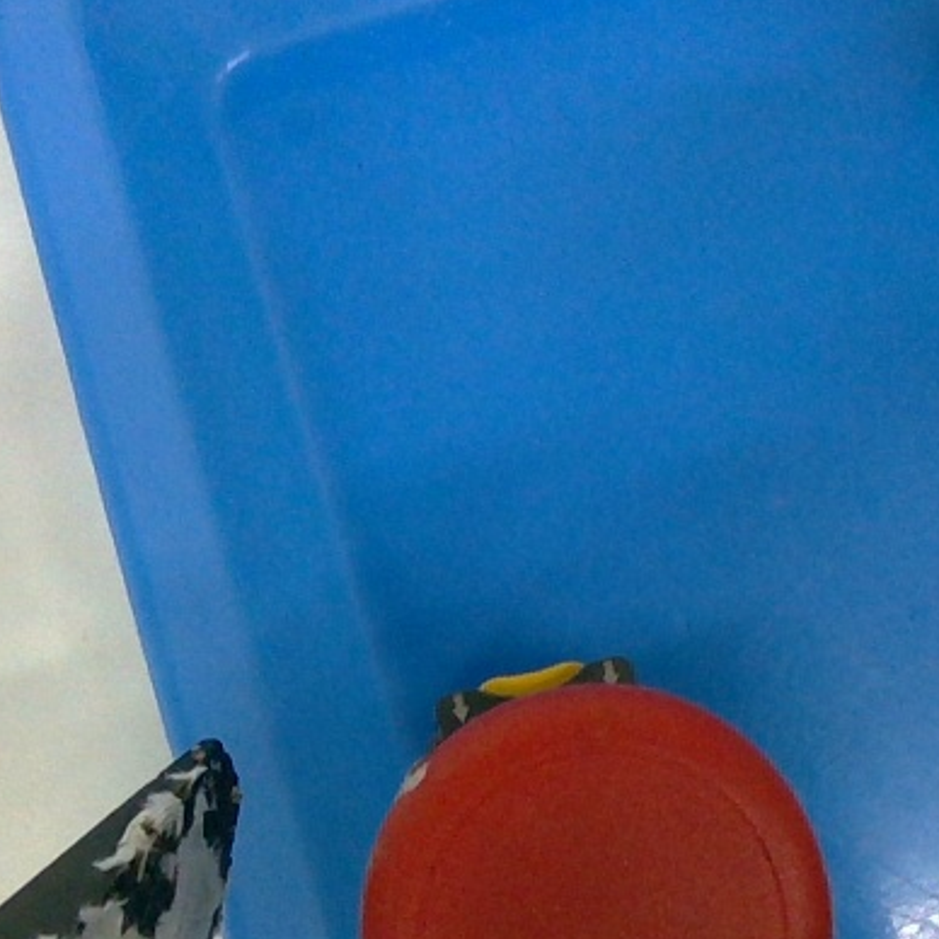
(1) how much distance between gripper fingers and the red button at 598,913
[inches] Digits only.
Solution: 1.0
